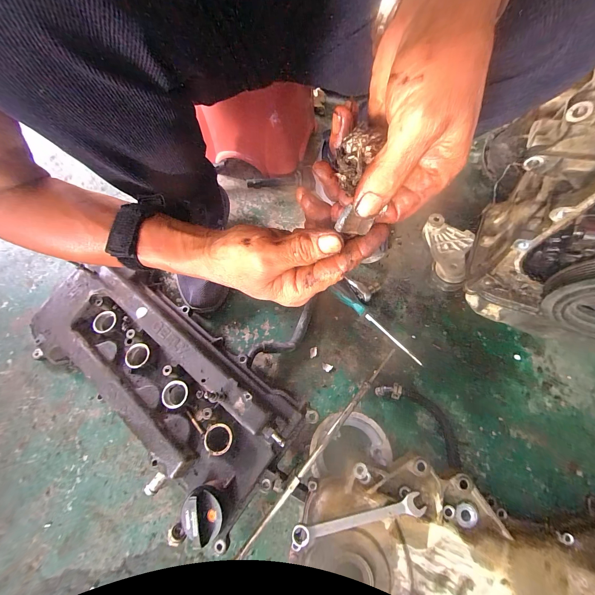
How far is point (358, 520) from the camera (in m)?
0.32
